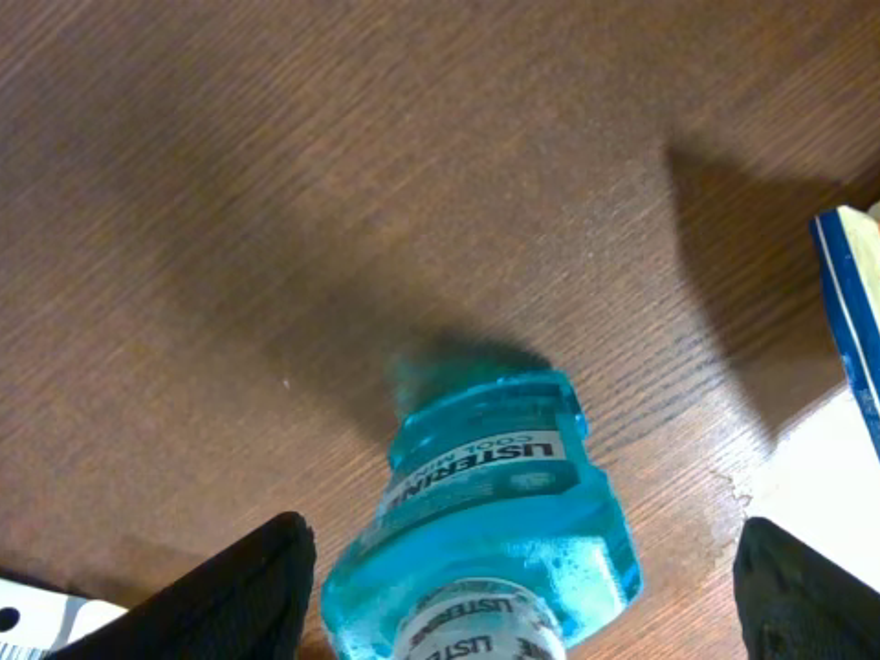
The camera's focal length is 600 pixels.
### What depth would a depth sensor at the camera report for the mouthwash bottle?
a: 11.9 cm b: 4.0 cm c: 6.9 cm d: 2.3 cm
a

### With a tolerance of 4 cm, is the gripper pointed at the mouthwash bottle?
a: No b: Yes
b

